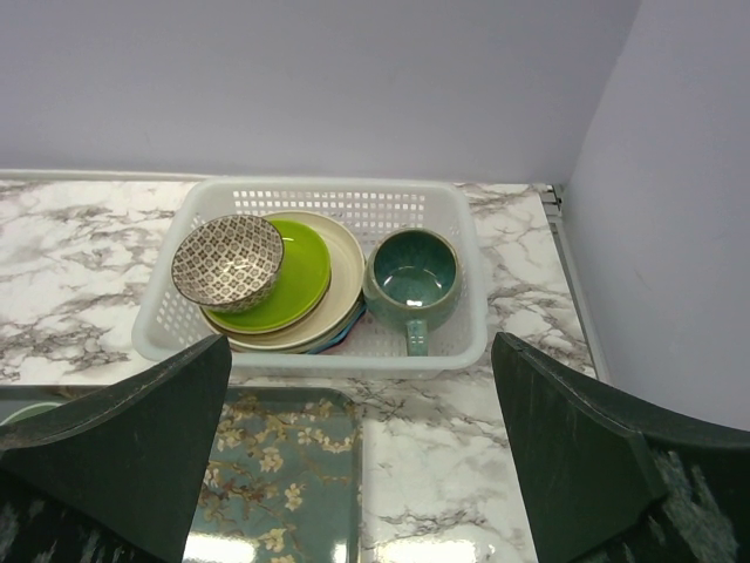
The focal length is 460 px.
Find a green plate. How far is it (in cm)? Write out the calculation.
Location: (302, 280)
Edges: (244, 332), (315, 232)
Size in pixels = √((315 − 244)² + (332 − 232)²) = 123 px
Actual size ≈ 14.3 cm
Depth = focal length × actual size ÷ size in pixels = 460 × 14.3 ÷ 123 = 53.5 cm
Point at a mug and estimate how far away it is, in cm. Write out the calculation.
Location: (413, 276)
Edges: (386, 325), (440, 236)
Size in pixels = √((440 − 386)² + (325 − 236)²) = 104 px
Actual size ≈ 10.9 cm
Depth = focal length × actual size ÷ size in pixels = 460 × 10.9 ÷ 104 = 48.2 cm
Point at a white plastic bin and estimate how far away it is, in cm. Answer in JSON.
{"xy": [373, 208], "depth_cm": 60.3}
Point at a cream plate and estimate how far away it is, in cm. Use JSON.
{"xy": [347, 258], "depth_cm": 55.0}
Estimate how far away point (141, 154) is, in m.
0.740
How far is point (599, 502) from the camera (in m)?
0.078
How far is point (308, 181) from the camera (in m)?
0.587
